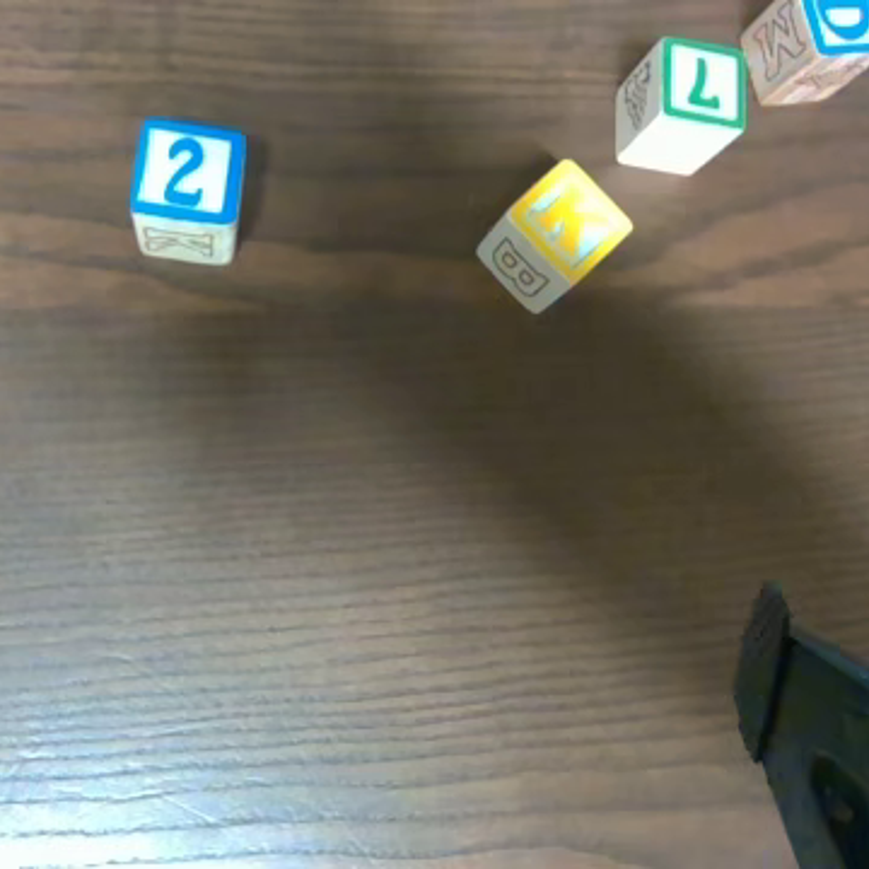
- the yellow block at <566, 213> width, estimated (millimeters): 30
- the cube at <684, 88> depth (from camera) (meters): 0.252
